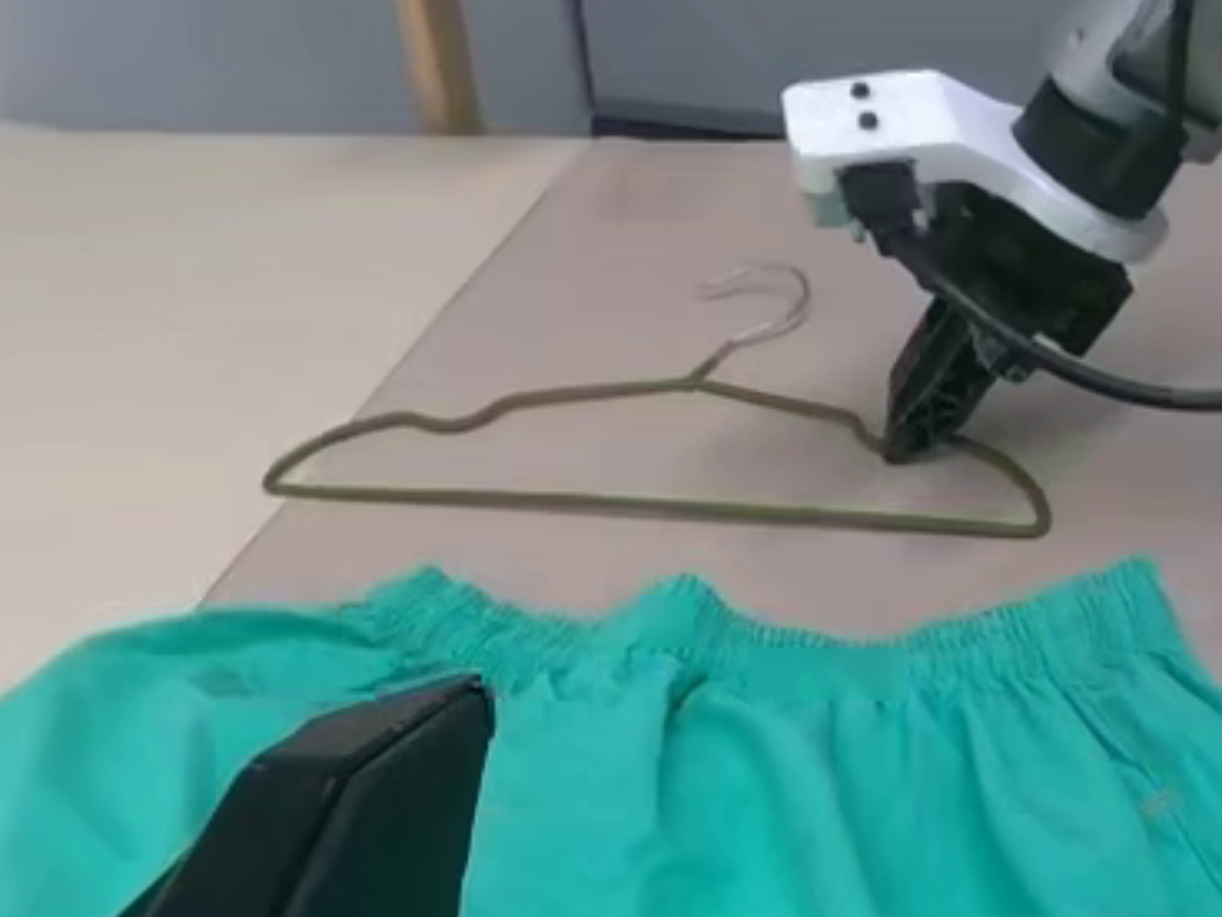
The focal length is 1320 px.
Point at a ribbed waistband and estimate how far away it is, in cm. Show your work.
Position in the image: (1100, 622)
Edge pixels: (383, 638), (1174, 627)
Span in the image = √((1174 - 383)² + (638 - 627)²) = 791 px
Actual span ≈ 21.5 cm
Distance from the camera = focal length × actual span / span in the image = 1320 × 21.5 / 791 = 35.9 cm
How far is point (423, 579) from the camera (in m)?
0.383
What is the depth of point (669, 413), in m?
0.486
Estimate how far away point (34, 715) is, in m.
0.328
